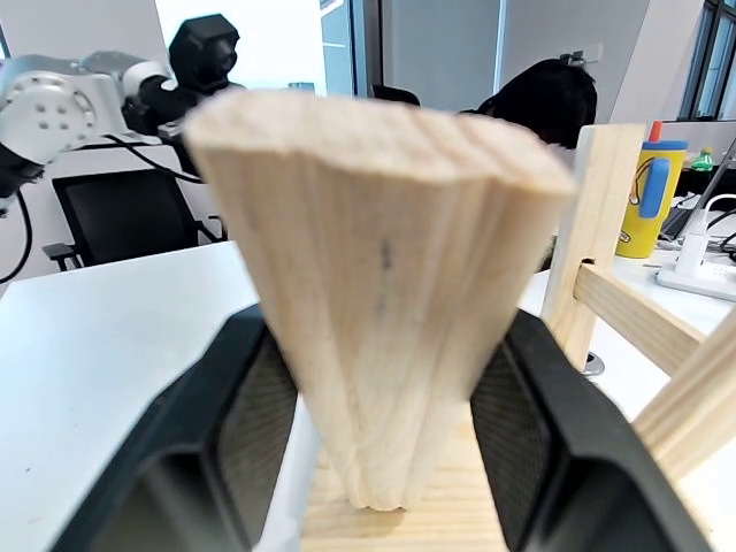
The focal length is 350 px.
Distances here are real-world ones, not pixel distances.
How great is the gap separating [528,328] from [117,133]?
1.145 feet

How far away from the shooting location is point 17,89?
0.243 metres

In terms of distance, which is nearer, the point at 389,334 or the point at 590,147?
the point at 389,334

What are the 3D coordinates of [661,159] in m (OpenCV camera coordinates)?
(0.472, -0.219, 0.569)

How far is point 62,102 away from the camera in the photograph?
25.7 centimetres

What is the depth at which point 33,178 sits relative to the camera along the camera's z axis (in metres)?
0.301

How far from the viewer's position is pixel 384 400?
7.8 centimetres

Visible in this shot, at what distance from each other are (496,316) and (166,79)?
321 millimetres

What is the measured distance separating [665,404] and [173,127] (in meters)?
0.341

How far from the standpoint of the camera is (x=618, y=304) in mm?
188

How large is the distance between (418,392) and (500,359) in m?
0.020

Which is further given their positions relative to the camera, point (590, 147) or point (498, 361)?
point (590, 147)

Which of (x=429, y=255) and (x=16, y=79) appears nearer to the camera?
(x=429, y=255)

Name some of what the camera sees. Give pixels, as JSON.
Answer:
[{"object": "pale panel", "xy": [288, 45]}, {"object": "leg", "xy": [380, 288]}]

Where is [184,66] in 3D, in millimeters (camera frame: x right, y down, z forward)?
(-130, -156, 240)

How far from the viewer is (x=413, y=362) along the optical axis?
68mm

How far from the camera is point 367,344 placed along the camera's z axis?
0.065m

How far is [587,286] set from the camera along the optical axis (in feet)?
0.686
